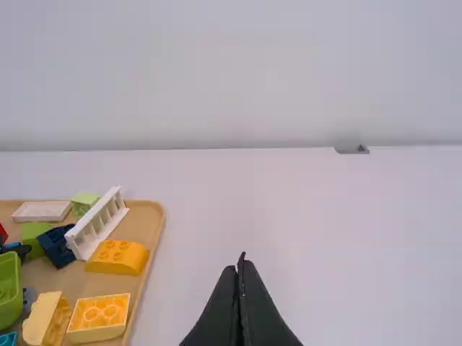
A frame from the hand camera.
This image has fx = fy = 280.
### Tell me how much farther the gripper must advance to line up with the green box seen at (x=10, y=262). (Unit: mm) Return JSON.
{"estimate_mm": 137}

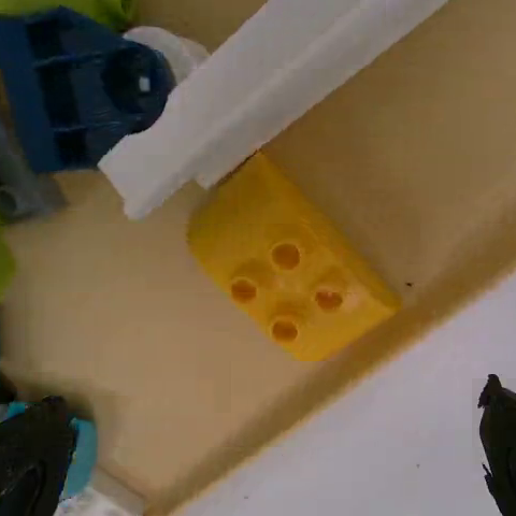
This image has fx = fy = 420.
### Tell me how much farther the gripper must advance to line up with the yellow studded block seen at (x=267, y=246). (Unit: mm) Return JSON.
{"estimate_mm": 33}

